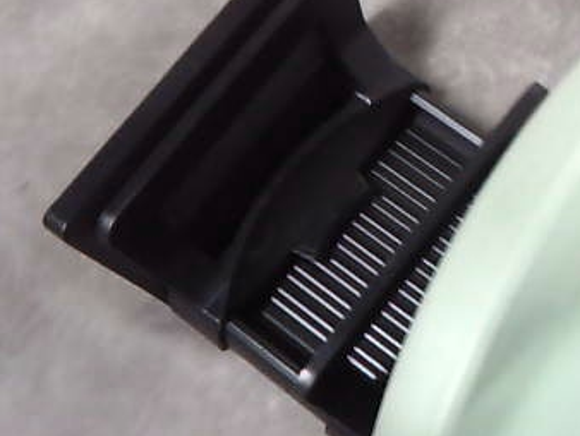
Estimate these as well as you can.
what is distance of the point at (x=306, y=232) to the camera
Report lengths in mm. approximately 254 mm
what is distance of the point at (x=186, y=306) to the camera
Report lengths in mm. approximately 244 mm
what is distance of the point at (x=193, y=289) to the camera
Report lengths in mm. approximately 241 mm
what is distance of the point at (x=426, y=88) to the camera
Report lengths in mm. approximately 262 mm
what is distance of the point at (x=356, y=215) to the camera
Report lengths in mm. approximately 257 mm
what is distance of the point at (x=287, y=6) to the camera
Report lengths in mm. approximately 213 mm
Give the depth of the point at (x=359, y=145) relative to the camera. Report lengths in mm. approximately 258 mm
